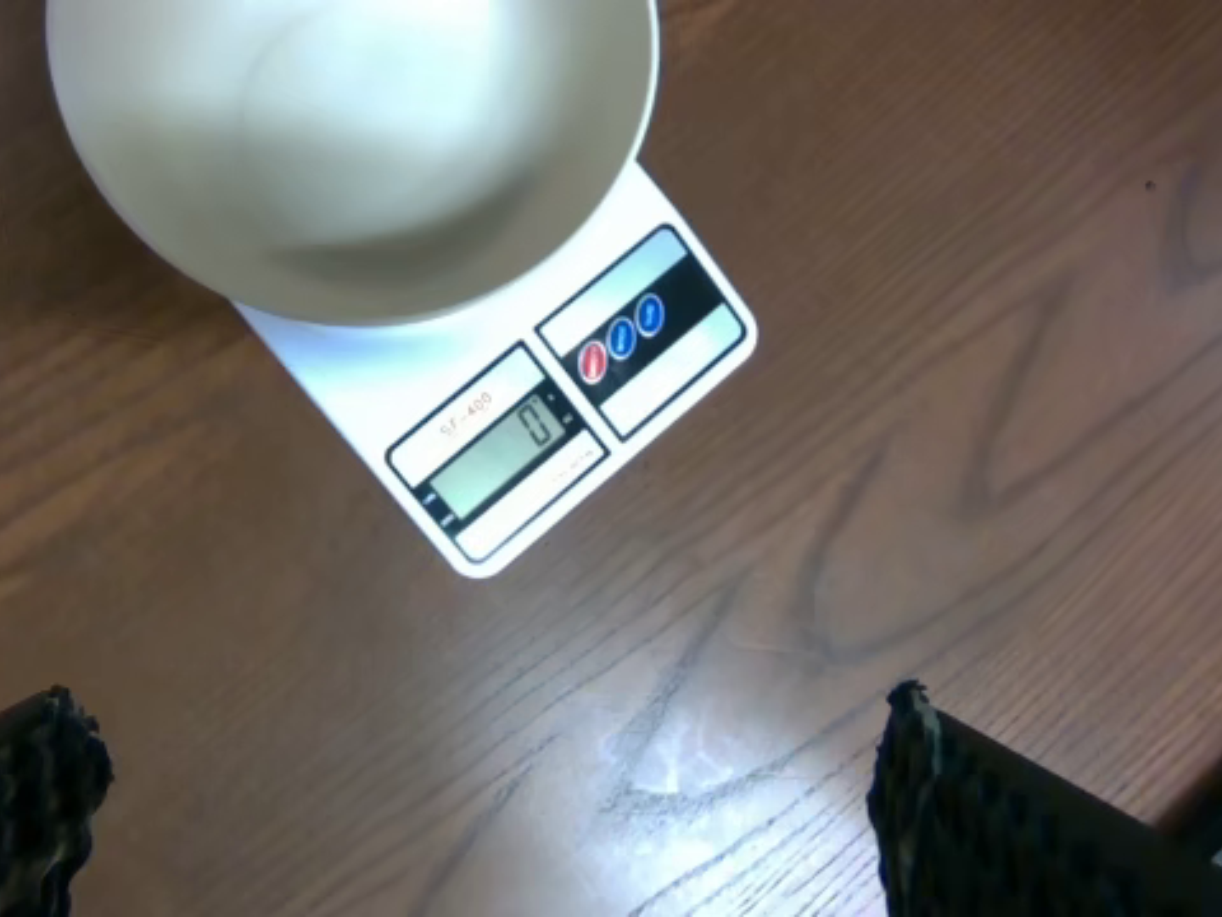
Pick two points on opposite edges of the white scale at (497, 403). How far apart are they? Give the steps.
Actual size ≈ 15.1 cm
Edge pixels: (357, 450), (662, 195)
Size in the image = sqrt((662 - 357)^2 + (450 - 195)^2) = 398 px
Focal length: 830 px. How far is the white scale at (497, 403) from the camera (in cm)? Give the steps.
Distance from the camera = focal length * actual size / size in the image = 830 * 15.1 / 398 = 31.5 cm
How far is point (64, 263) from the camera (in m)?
0.32
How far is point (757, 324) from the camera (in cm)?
34.0
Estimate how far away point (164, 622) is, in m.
0.31
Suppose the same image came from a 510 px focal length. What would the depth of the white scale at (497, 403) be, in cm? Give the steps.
Distance from the camera = focal length * actual size / size in the image = 510 * 15.1 / 398 = 19.3 cm
